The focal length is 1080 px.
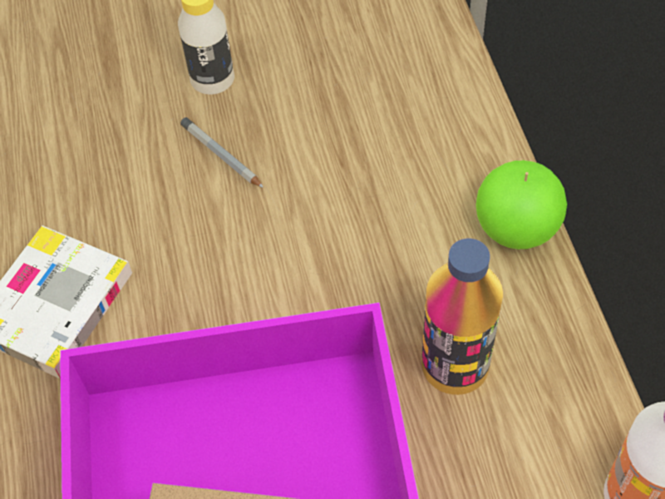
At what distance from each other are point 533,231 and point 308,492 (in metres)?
0.296

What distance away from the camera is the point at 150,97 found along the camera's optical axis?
1108 mm

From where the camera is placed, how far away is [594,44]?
2195mm

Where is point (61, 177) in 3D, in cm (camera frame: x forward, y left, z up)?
(105.7, 26.5, 7.0)

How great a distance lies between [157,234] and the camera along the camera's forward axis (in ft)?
3.333

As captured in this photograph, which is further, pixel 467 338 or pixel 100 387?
pixel 100 387

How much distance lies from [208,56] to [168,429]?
37.5 centimetres

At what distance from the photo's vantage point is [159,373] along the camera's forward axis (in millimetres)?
911

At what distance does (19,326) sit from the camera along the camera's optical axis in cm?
94.2

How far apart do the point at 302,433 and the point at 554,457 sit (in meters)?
0.207

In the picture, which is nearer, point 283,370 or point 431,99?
point 283,370

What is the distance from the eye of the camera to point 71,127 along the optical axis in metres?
1.090

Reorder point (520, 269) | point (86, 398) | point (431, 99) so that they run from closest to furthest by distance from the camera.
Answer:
1. point (86, 398)
2. point (520, 269)
3. point (431, 99)

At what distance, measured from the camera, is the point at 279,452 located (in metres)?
0.890

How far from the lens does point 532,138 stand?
2.071 meters

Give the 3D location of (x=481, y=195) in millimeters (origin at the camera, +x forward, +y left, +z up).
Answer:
(961, -133, 48)

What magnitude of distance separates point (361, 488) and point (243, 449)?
10.3cm

